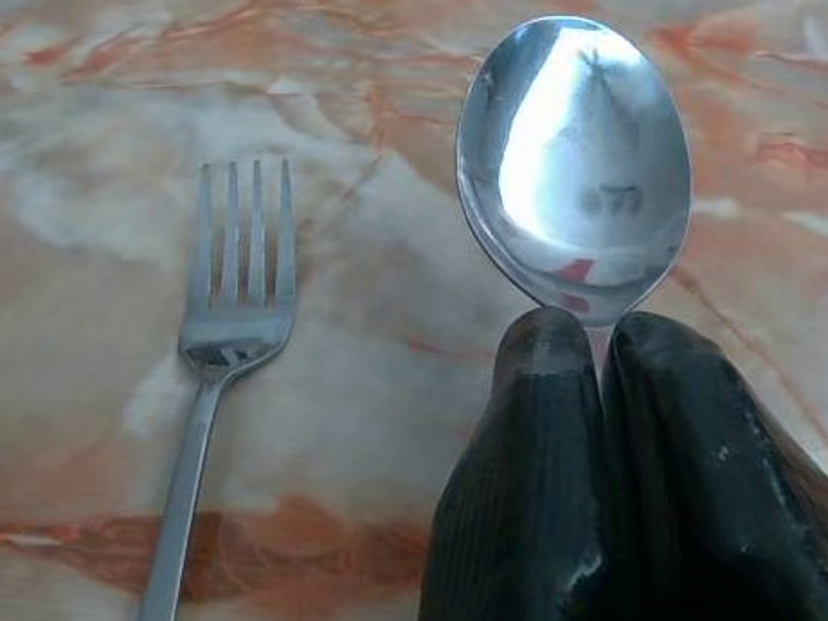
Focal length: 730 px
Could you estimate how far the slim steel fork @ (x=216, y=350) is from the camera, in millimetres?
149 millimetres

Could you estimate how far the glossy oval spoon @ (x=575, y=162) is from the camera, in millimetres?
126 millimetres

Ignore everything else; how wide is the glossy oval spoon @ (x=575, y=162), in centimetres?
4.8 centimetres

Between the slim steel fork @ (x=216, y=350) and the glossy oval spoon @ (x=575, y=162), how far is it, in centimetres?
8.3 centimetres

